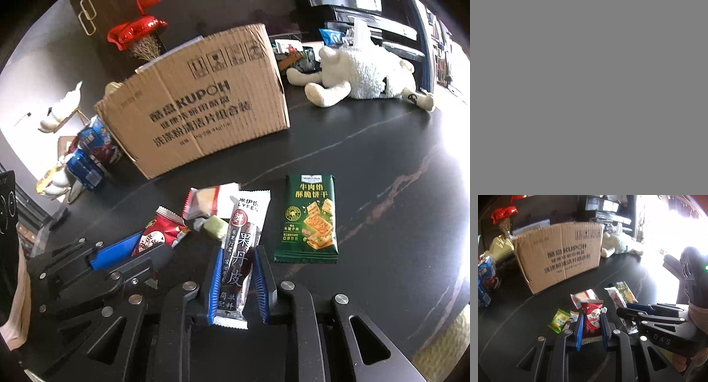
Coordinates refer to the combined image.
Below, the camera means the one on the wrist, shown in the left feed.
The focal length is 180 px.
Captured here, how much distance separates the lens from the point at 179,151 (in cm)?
23.7

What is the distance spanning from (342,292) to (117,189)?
1.275 ft

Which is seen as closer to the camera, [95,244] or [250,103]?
[95,244]

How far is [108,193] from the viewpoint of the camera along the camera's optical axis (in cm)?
31.0

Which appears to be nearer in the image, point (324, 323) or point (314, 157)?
point (324, 323)

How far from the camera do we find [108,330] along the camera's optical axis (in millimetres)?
42

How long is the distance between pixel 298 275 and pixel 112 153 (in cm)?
47.9

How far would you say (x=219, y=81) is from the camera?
0.172 meters

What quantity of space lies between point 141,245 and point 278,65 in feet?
1.499

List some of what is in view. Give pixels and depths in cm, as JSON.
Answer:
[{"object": "white plush toy", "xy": [364, 74], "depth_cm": 19.4}, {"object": "box", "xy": [205, 105], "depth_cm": 19.3}]

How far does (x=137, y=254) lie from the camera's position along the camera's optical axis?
0.105 m

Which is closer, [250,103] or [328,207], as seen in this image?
[328,207]

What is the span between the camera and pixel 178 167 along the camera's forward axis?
268 mm

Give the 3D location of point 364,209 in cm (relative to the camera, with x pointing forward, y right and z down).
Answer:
(14.1, 12.0, 0.7)

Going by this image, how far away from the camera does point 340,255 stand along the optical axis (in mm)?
129

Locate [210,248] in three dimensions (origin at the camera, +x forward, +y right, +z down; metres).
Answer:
(0.171, -0.027, 0.045)

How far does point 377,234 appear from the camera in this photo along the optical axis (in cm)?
12.4

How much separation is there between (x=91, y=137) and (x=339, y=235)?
51.2cm
